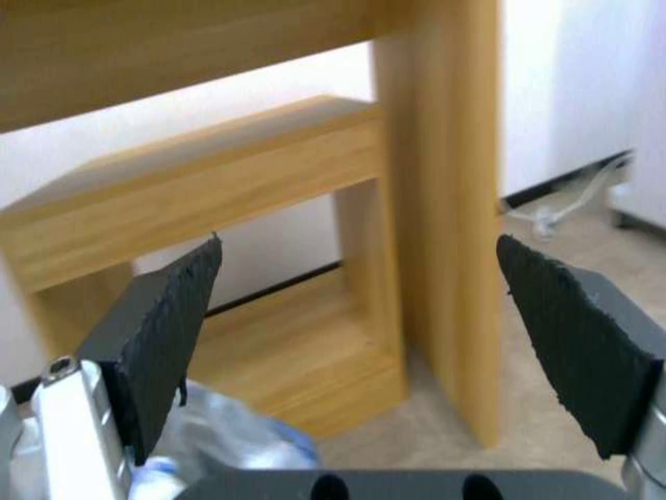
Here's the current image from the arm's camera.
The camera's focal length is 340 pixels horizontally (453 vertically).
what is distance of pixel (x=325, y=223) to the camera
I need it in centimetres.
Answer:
I'd estimate 115.2 centimetres.
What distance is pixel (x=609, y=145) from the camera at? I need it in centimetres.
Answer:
I'd estimate 142.9 centimetres.
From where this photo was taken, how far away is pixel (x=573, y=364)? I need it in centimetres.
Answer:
Maybe 9.0 centimetres.
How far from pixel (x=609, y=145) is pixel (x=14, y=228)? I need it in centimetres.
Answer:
Straight line: 191.2 centimetres.
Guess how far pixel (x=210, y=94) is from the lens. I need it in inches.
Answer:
Roughly 37.3 inches from the viewpoint.
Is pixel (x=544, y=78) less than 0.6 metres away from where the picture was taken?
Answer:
no
